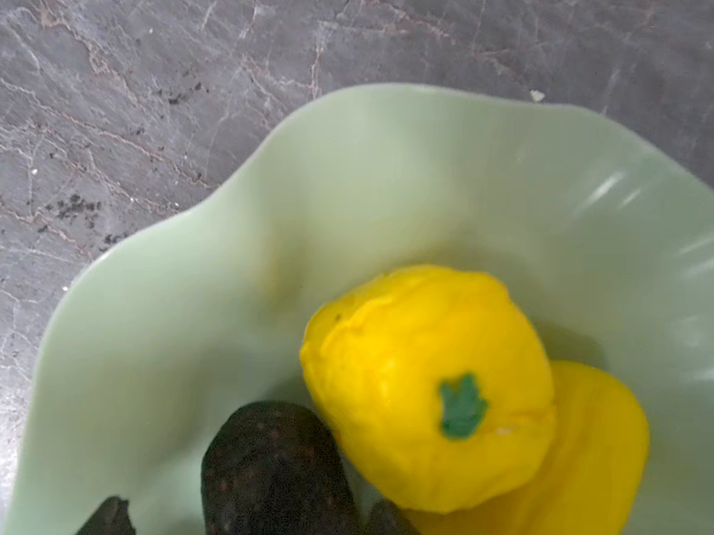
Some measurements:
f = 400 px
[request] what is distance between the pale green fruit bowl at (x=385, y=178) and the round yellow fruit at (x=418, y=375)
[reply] About 2.0 in
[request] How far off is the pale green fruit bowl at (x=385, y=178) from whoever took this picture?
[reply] About 4.6 in
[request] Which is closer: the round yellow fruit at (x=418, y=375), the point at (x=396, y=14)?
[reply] The round yellow fruit at (x=418, y=375)
